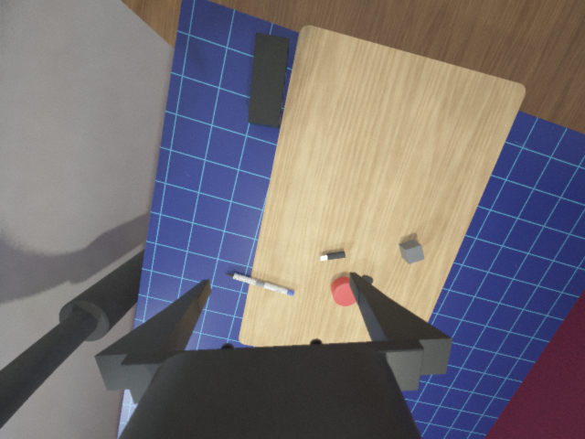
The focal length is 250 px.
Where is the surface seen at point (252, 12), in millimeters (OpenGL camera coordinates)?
(-157, 818, -983)

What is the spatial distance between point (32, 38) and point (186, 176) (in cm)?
26.5

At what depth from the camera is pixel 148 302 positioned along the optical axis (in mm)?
477

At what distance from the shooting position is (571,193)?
1.452 feet

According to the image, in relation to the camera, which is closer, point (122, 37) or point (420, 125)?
point (420, 125)

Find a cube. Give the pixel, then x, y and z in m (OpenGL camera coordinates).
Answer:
(411, 251), at (0.207, -0.056, -0.432)

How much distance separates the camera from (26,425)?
1.745 feet

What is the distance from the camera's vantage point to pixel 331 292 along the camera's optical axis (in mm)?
475

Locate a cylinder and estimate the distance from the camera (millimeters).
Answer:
(342, 292), 453 millimeters

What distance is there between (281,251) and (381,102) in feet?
0.978

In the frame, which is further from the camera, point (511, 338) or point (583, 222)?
point (511, 338)

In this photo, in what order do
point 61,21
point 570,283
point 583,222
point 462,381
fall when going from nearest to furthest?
point 61,21 < point 583,222 < point 570,283 < point 462,381

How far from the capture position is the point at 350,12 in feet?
3.256

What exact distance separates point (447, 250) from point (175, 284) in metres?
0.513

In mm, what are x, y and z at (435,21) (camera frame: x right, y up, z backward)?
(580, 803, -1009)

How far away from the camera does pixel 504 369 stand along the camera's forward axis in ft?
1.796

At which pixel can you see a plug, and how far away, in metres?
[333, 255], 0.447 metres

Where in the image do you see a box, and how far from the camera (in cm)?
(268, 80), 34.0 cm

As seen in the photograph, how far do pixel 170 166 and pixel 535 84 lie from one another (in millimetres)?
1512

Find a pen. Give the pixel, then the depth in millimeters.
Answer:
(261, 283), 462 millimeters

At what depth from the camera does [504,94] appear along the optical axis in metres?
0.394

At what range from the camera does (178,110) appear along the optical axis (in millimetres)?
388
